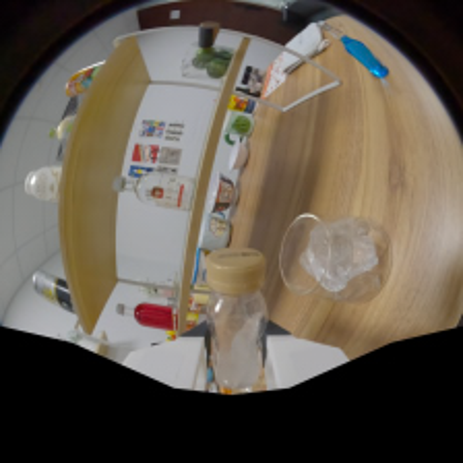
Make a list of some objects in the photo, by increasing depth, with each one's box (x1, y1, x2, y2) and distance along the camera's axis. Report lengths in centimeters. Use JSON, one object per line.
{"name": "glass cup with ice", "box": [279, 213, 391, 302], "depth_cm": 10.6}
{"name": "wooden shelf", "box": [178, 37, 250, 335], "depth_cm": 15.5}
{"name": "white bottle", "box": [114, 172, 194, 211], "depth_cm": 17.3}
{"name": "red liquid bottle", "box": [116, 302, 178, 331], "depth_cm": 22.5}
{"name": "white mug", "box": [207, 172, 238, 213], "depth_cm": 55.0}
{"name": "white mug", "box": [229, 136, 248, 169], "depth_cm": 55.4}
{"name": "white mug", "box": [198, 213, 232, 250], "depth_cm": 59.7}

